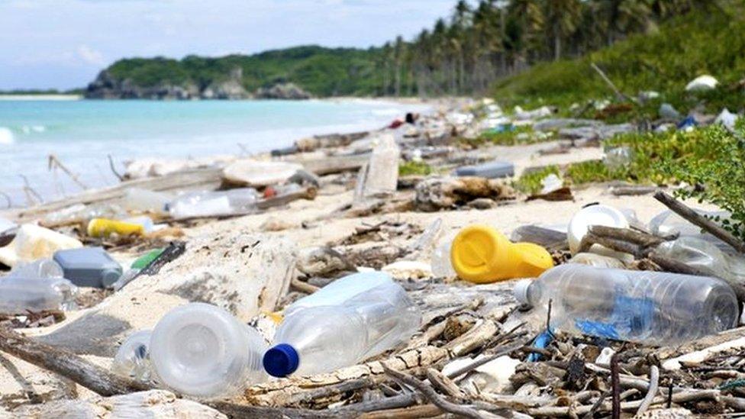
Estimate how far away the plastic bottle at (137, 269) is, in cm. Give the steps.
Edges: (113, 290), (162, 247)
True span: about 34.4 cm
Span in pixels = sqrt((162 - 113)^2 + (290 - 247)^2) = 65 px
Focal length: about 1010 px
Depth = focal length * true span / span in pixels = 1010 * 34.4 / 65 = 534.5 cm
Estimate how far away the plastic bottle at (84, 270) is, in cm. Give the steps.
Edges: (59, 266), (122, 267)
True span: about 33.6 cm
Span in pixels = sqrt((122 - 59)^2 + (267 - 266)^2) = 63 px
Depth = focal length * true span / span in pixels = 1010 * 33.6 / 63 = 538.7 cm
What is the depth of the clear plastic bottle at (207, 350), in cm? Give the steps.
Edges: (148, 348), (267, 348)
True span: about 33.0 cm
Span in pixels = 267 - 148 = 119 px
Depth = focal length * true span / span in pixels = 1010 * 33.0 / 119 = 280.1 cm
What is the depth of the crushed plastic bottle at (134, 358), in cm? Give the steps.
Edges: (144, 329), (144, 381)
True span: about 16.0 cm
Span in pixels = 381 - 329 = 52 px
Depth = focal length * true span / span in pixels = 1010 * 16.0 / 52 = 310.8 cm
